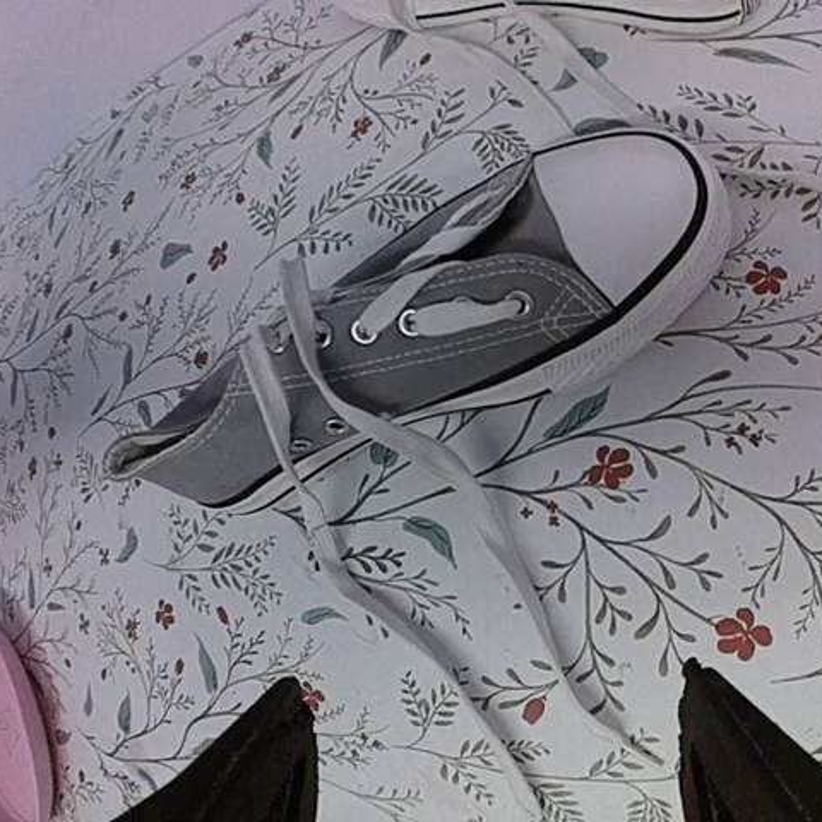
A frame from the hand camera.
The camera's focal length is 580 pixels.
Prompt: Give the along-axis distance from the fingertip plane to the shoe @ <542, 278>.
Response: 10.9 cm

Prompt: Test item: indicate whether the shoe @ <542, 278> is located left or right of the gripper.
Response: Right

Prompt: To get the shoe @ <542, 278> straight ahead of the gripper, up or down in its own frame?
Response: Up

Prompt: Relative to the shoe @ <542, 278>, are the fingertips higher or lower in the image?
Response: Lower

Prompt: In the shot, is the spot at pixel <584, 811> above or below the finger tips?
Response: Below

